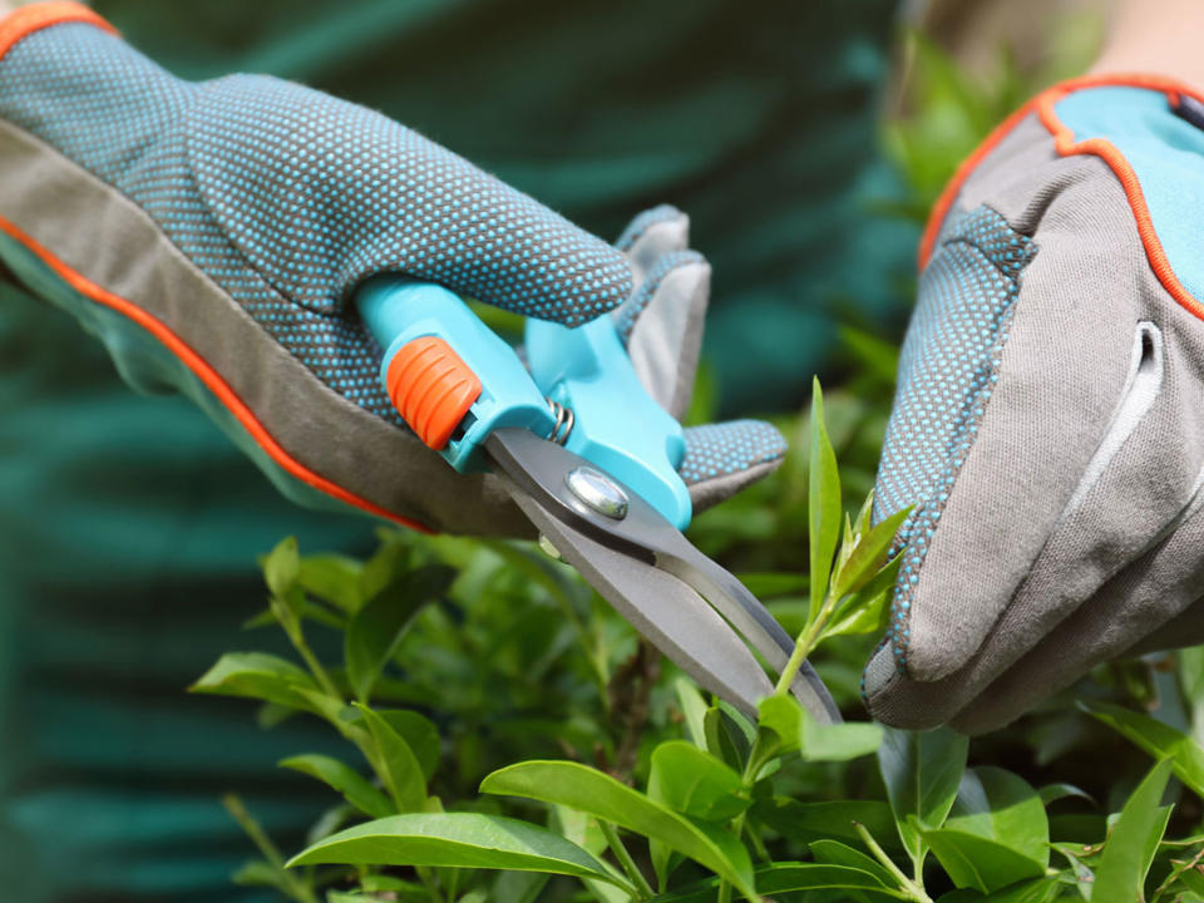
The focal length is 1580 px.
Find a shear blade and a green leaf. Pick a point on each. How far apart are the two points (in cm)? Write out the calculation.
Shear blade: pixel (655, 580), depth ~ 29.0 cm
Green leaf: pixel (454, 845), depth ~ 27.1 cm
Difference in the image plane ~ 5.6 cm
Depth difference = 29.0 - 27.1 = 1.9 cm
Distance = sqrt(difference in the image plane**2 + depth difference**2) = sqrt(5.6**2 + 1.9**2) = 5.9 cm
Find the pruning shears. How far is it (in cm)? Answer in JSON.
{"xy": [582, 472], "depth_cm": 29.6}
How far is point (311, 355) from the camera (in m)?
0.320
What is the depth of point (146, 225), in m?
0.331
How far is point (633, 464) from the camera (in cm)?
30.4
